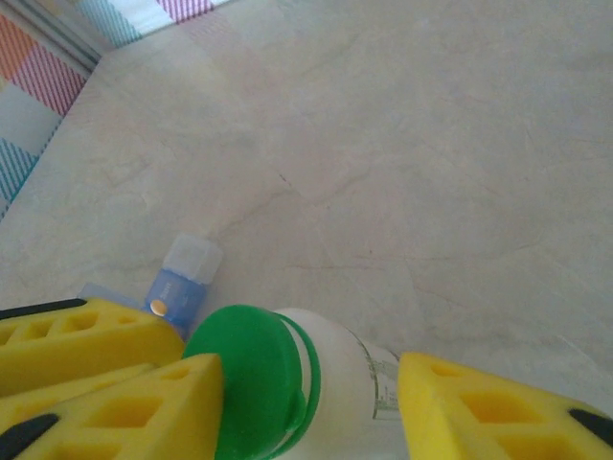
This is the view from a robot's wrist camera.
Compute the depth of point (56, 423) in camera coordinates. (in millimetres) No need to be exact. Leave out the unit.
62
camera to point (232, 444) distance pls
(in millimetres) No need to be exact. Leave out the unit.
88
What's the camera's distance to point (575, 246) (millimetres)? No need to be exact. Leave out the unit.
164
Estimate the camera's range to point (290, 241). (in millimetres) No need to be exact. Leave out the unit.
251
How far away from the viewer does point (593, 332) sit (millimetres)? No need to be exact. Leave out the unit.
149
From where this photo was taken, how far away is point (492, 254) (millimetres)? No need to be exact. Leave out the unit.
181
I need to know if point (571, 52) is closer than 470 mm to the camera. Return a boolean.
true
